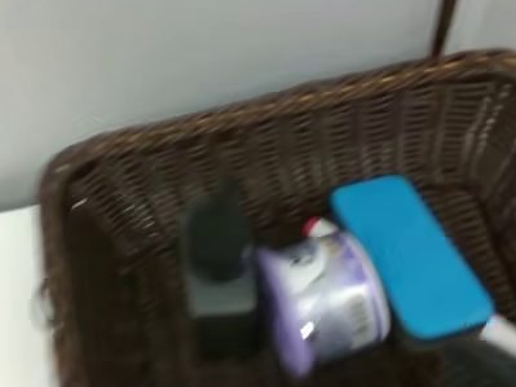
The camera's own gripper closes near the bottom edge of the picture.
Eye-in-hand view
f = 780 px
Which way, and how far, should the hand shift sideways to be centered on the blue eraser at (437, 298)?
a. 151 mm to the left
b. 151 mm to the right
b

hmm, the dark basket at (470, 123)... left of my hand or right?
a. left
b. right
b

